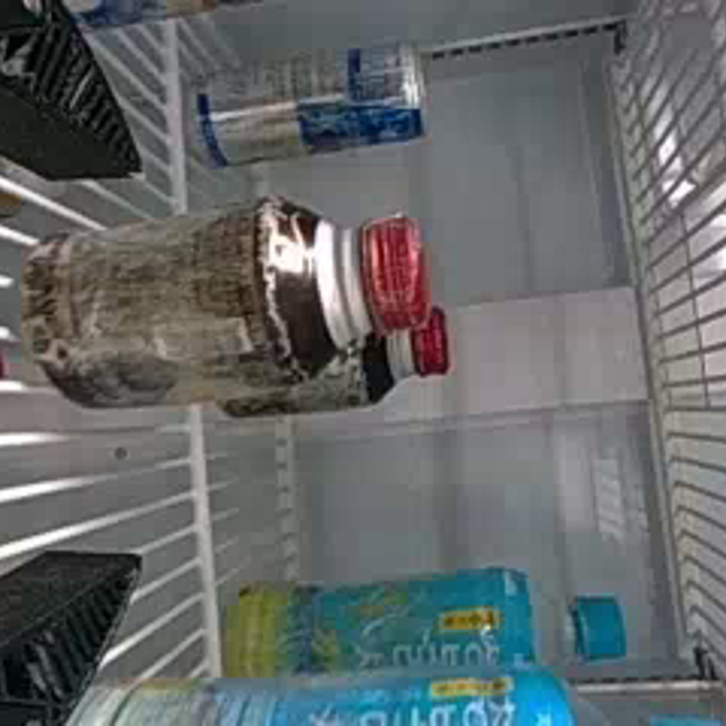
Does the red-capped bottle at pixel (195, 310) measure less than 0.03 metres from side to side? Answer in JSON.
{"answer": false}

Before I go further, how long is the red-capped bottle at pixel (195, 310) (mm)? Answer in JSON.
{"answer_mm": 128}

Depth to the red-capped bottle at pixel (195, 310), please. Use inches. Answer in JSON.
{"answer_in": 7.7}

